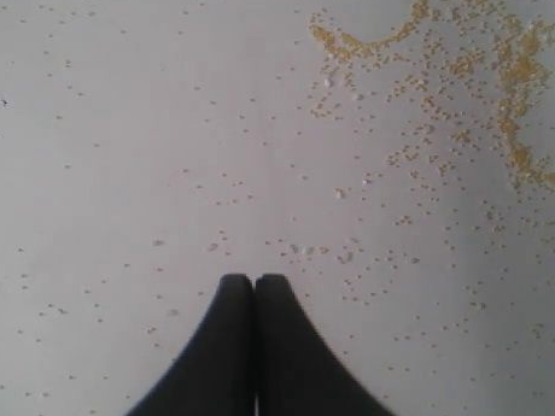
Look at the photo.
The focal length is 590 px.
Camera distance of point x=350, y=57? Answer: about 12.5 inches
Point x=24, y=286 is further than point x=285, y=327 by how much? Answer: about 8.2 inches
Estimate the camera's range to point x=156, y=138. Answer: about 12.1 inches
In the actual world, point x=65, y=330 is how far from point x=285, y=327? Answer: about 9.6 inches
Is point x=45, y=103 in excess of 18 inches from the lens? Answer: no
